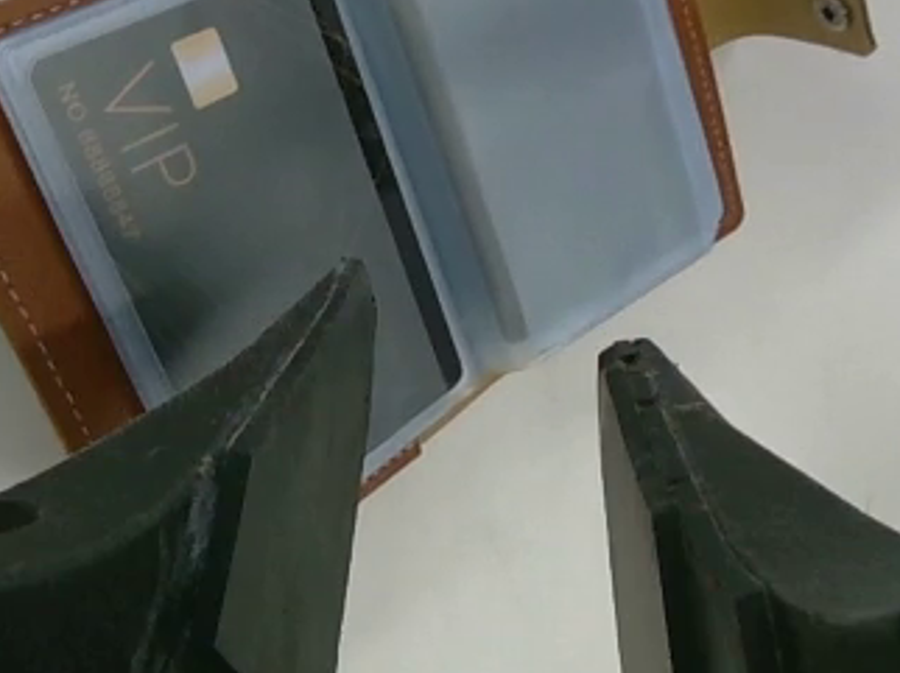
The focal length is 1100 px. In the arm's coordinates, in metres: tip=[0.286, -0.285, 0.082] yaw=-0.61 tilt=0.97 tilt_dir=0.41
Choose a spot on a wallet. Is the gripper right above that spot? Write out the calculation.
Wallet: at (431, 71)
Where the gripper would land: (315, 310)
Error right in the image ≈ 0.022 m
Error up in the image ≈ 0.041 m
Image right, in the arm's axes = (cos(yaw), sin(yaw)) = (cos(-0.61), sin(-0.61)) = (0.820, -0.573)
Image up, in the arm's axes = (-sin(yaw), cos(yaw)) = (0.573, 0.820)
Move = error right · image right + error up · image up = 0.022 · (0.820, -0.573) + 0.041 · (0.573, 0.820) = (0.042, 0.021) m
New position = tip + move = (0.286, -0.285) + (0.042, 0.021) = (0.328, -0.264) m
Length of the move = √(0.042² + 0.021²) = 0.047 m
Lined up (within 0.02 m)? 0.047 ≥ 0.02, so no
